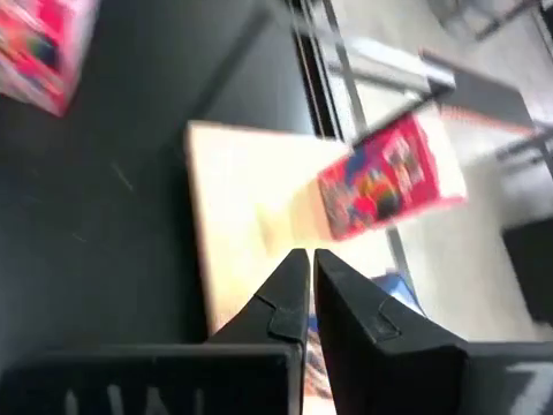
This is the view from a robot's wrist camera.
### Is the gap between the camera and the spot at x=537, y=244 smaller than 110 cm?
no

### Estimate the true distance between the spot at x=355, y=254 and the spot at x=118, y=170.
My estimate is 23.8 cm.

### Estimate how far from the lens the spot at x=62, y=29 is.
It's roughly 23.7 cm from the lens.

